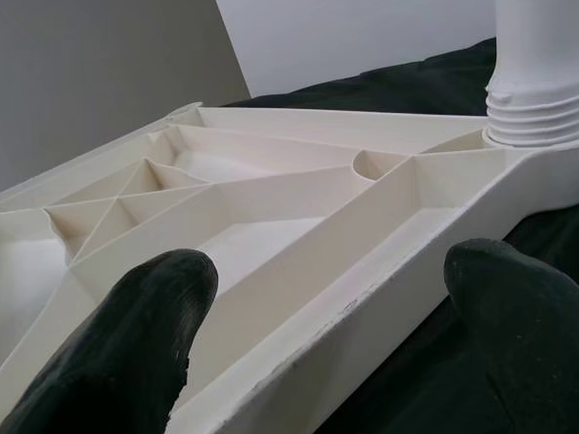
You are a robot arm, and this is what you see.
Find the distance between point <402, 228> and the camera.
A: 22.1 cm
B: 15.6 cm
A
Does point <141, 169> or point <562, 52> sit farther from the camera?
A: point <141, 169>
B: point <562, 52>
A
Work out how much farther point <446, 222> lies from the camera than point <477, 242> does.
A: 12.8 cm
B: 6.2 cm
B
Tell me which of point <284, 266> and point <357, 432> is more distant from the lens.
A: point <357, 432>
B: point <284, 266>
B
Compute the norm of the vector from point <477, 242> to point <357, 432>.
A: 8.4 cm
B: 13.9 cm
A
